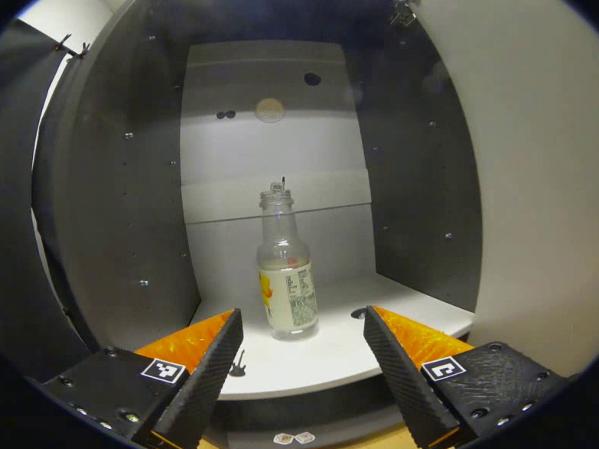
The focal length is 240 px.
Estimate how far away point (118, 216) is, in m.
0.162
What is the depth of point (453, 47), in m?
0.170
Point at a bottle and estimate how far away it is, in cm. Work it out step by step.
Pixel: (288, 294)
Edge pixels: (257, 264), (310, 257)
Size in the image = sqrt((310 - 257)**2 + (264 - 257)**2) = 53 px
Physical size ~ 5.6 cm
Distance from the camera = focal length * physical size / size in the image = 240 * 5.6 / 53 = 25.4 cm
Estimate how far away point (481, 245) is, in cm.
20.0
